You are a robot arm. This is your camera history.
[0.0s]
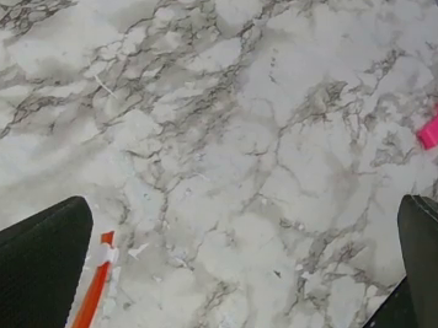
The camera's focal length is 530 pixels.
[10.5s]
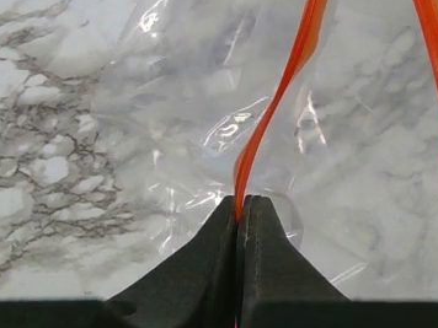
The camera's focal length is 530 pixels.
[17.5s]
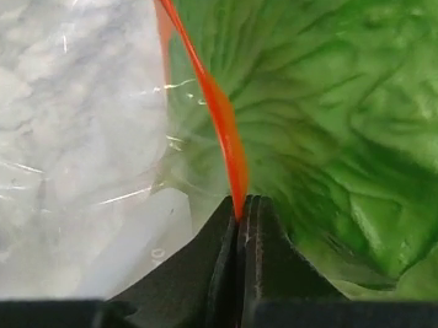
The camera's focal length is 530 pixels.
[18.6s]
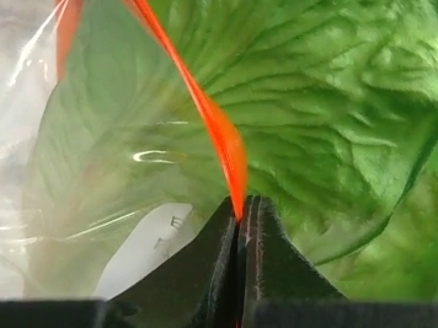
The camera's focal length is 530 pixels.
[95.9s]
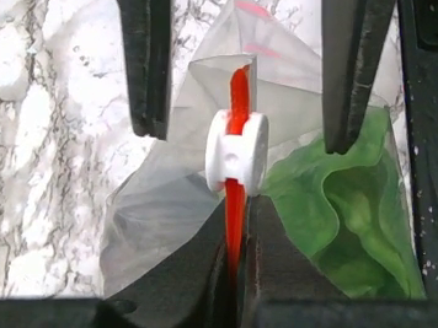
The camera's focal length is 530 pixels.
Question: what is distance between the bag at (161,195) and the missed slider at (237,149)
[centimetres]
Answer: 27 cm

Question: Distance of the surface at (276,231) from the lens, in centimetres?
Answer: 11 cm

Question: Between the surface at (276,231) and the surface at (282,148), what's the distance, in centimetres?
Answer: 28 cm

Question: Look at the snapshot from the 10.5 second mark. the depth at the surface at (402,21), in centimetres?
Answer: 42 cm

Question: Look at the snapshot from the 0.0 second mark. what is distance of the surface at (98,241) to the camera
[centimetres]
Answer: 39 cm

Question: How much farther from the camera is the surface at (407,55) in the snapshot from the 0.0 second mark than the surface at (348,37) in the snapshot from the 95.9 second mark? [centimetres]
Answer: 57 cm

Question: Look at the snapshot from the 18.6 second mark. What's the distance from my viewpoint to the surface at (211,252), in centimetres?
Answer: 10 cm

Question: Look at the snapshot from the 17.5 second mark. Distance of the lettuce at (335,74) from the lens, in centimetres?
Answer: 11 cm

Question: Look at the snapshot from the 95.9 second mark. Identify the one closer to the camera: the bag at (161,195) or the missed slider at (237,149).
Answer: the missed slider

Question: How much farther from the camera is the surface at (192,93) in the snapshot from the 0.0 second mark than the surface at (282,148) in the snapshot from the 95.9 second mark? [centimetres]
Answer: 9 cm

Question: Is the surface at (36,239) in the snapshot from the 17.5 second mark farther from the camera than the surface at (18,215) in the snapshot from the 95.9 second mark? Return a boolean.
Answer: false

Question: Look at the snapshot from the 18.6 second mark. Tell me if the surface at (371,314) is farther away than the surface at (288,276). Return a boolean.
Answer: false

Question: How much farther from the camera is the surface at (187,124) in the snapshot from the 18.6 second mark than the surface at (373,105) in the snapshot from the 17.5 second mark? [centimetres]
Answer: 5 cm

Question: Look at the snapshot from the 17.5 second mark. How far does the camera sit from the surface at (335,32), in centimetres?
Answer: 11 cm

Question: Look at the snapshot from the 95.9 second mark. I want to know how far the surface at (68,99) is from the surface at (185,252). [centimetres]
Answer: 36 cm

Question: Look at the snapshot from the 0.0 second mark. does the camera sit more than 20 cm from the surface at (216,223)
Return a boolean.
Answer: true

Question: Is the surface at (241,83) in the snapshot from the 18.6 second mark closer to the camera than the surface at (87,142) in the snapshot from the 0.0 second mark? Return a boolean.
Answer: true

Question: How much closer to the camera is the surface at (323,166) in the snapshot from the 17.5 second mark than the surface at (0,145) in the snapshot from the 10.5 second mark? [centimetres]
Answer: 33 cm

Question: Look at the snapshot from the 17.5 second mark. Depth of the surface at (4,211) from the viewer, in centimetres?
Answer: 33 cm

